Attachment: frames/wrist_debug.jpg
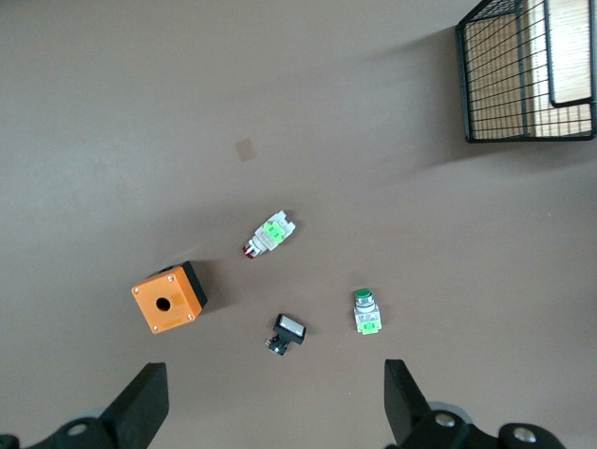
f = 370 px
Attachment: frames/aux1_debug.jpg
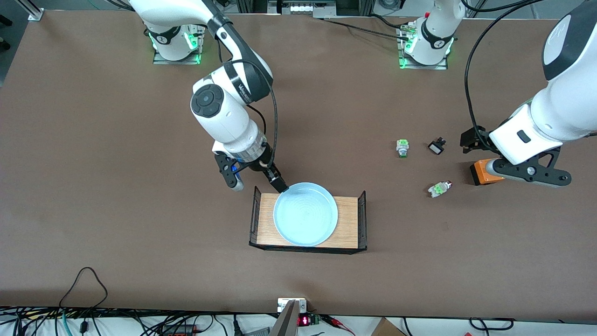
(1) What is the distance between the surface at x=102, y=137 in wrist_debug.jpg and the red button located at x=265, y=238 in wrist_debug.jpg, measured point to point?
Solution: Close to 11.3 in.
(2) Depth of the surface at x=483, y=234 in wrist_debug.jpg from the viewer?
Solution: I'd estimate 21.5 in.
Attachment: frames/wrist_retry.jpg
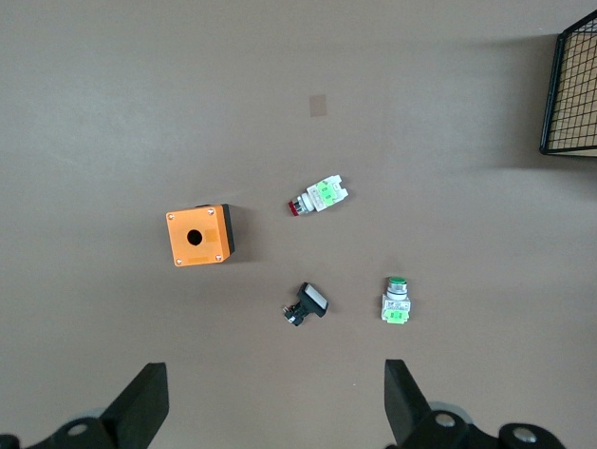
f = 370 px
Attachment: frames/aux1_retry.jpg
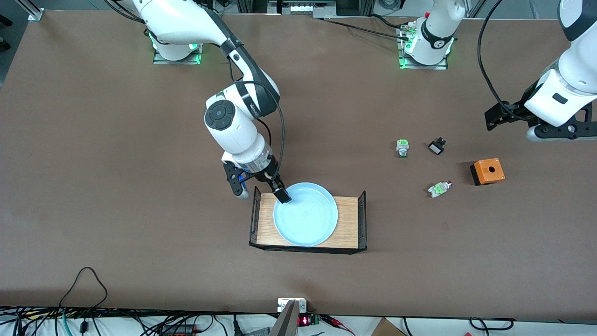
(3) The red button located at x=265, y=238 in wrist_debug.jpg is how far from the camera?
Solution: About 21.3 in from the camera.
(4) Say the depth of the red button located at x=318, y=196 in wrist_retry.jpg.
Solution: 20.4 in, roughly.
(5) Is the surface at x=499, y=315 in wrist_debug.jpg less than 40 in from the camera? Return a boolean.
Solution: True
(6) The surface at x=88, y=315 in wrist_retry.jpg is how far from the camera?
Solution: That's 23.9 in.
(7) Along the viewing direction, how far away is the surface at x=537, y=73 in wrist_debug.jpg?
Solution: Depth: 13.9 in.
